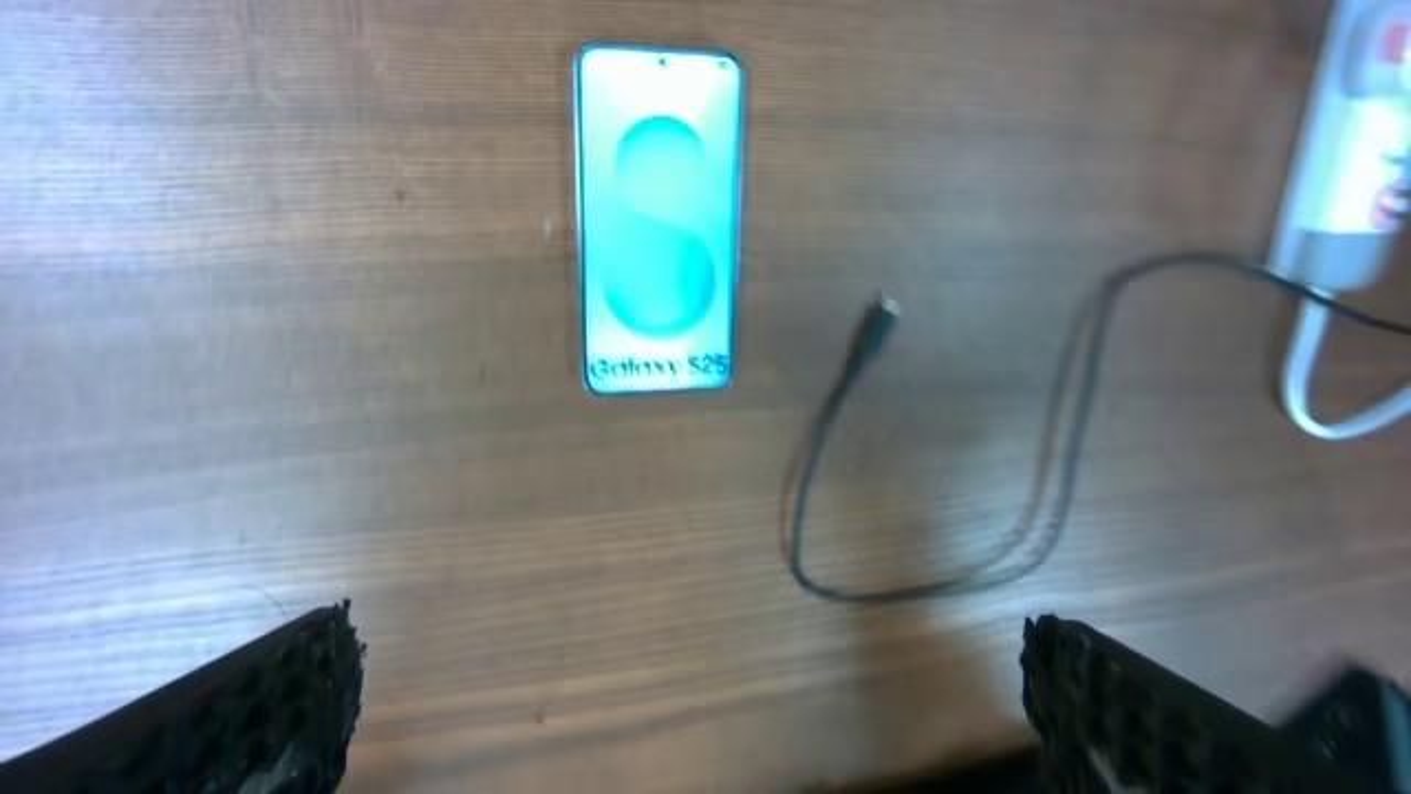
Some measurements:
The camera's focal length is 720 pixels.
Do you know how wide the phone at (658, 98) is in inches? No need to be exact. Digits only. 3
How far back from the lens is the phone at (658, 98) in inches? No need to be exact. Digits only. 12
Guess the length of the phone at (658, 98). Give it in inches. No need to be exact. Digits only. 6
